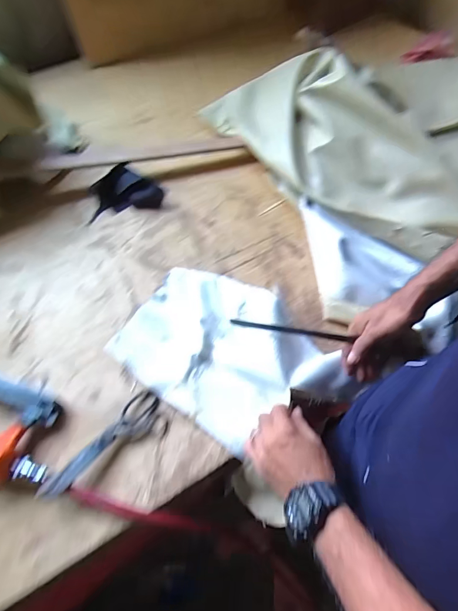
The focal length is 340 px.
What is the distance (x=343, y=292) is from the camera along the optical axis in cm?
57.0

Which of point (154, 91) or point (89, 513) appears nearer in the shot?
point (89, 513)

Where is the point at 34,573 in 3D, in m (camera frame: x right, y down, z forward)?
(-0.252, 0.348, 0.442)

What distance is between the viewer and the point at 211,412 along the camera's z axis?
527mm

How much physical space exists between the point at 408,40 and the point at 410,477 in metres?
1.404

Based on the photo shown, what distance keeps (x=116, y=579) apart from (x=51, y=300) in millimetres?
914

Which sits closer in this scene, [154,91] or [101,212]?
[101,212]

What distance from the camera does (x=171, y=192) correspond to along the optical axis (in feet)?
2.458

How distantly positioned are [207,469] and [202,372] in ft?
0.468

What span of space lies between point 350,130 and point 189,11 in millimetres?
802

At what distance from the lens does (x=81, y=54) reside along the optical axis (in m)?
1.148

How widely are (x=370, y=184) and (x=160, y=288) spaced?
0.439 metres

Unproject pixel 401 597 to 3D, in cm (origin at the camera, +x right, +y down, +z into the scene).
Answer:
(13.8, 23.4, 27.3)

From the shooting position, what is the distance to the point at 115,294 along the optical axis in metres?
0.635

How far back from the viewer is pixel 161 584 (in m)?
1.044

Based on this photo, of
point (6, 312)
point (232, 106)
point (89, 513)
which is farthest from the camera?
point (232, 106)

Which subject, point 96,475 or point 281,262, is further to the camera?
point 281,262

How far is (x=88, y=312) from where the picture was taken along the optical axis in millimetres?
622

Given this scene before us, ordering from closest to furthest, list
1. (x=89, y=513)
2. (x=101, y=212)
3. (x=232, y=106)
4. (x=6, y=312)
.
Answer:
(x=89, y=513)
(x=6, y=312)
(x=101, y=212)
(x=232, y=106)

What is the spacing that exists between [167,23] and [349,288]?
43.07 inches

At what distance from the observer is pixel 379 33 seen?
1.113 m

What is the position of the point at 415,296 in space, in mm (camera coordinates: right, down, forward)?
(245, -11, 446)

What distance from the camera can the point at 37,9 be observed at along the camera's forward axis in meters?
0.974
